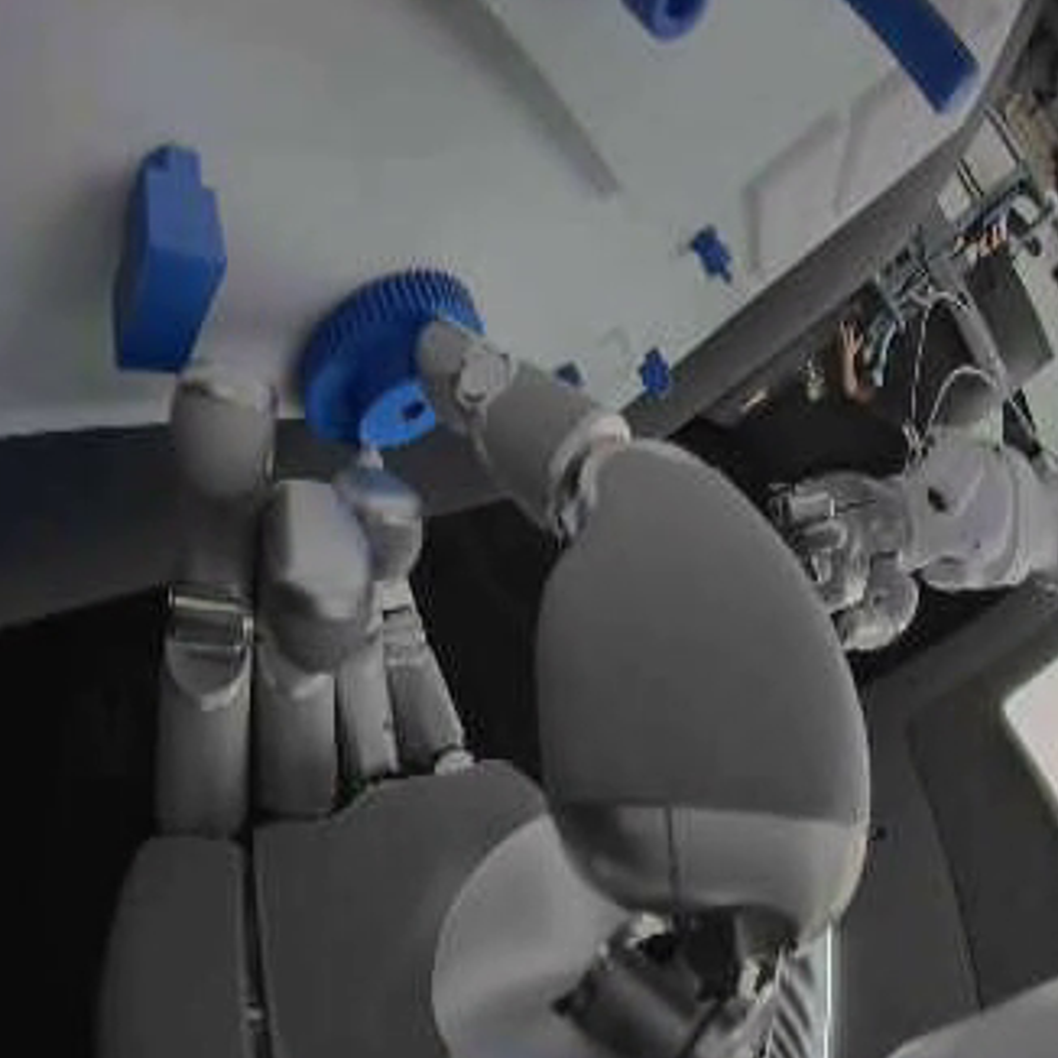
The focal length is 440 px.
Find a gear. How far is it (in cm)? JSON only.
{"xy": [374, 358], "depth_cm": 11.2}
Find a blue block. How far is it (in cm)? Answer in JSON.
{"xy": [173, 261], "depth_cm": 4.7}
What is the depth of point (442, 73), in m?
0.067
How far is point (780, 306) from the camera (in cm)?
35.4
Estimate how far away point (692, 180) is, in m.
0.129
